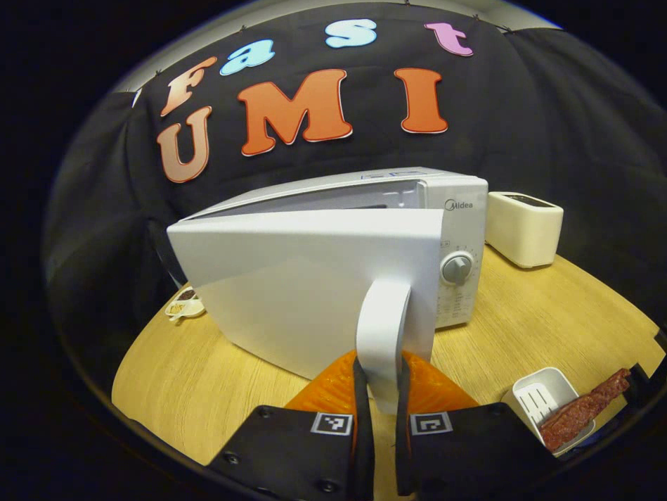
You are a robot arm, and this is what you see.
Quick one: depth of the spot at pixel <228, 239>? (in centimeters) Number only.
15.9
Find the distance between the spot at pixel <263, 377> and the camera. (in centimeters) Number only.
28.4
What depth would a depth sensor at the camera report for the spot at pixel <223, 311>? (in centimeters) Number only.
25.0
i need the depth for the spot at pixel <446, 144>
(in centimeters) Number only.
57.8
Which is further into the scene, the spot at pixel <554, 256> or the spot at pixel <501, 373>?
spot at pixel <554, 256>
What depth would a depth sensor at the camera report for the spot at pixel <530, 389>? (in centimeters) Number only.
14.0
